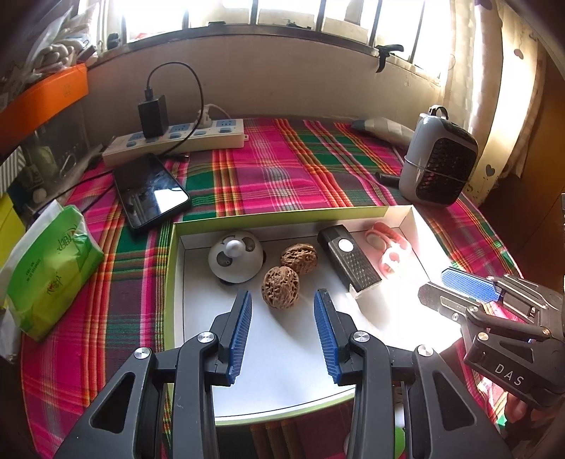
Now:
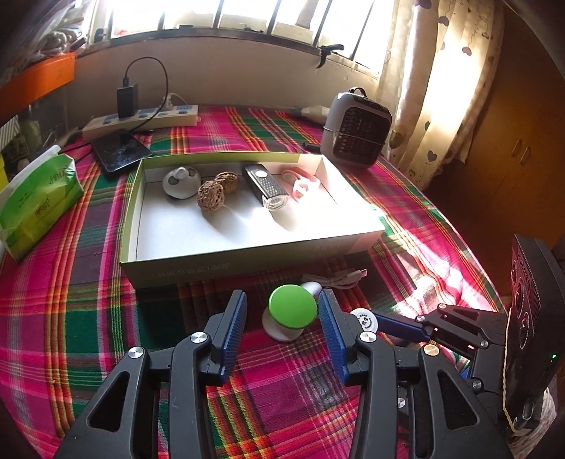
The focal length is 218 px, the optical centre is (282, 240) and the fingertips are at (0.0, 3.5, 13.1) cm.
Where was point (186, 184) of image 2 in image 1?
[244, 264]
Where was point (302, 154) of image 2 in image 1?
[388, 203]
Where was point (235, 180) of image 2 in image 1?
[313, 259]
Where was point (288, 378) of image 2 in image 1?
out of view
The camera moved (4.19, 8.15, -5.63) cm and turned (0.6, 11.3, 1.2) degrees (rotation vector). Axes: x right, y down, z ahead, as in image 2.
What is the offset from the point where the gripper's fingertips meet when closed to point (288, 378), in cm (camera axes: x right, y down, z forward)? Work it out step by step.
Match in image 1: out of view, so can't triangulate
Depth by eye: about 13.1 cm
Right of the camera: about 0.5 cm
Down from the camera: about 9.7 cm
From the fingertips = (right, down, depth) - fingertips = (0.5, 9.7, 13.1) - (0.0, 3.5, 13.1) = (0.5, 6.2, 0.0) cm
Between the fingers? no
